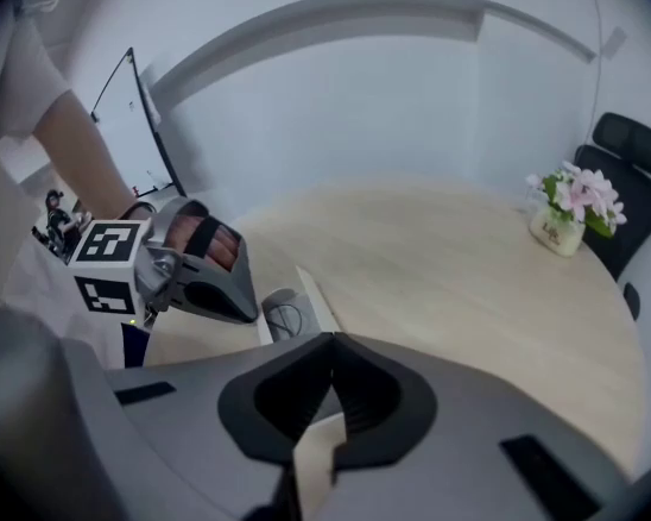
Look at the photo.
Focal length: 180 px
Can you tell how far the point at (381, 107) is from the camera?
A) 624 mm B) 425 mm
A)
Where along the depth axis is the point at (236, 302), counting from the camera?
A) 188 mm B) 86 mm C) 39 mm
A)
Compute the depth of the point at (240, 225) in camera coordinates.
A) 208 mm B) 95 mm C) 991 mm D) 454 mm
D)
